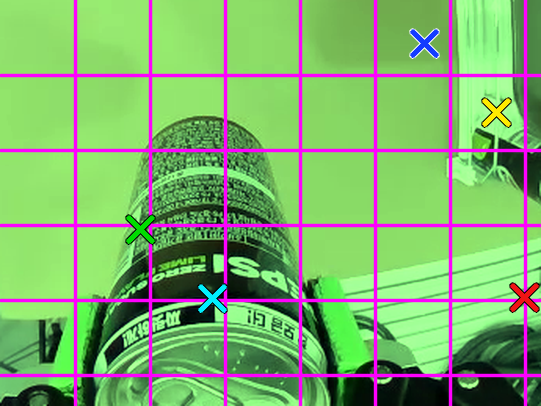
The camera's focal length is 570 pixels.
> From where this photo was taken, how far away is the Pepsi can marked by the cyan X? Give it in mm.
115
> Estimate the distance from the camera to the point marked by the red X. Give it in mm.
831
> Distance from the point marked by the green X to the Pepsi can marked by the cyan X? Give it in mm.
46
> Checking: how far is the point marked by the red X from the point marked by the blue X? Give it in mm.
508
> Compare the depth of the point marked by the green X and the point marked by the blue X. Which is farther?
point marked by the blue X
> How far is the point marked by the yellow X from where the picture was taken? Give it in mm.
515
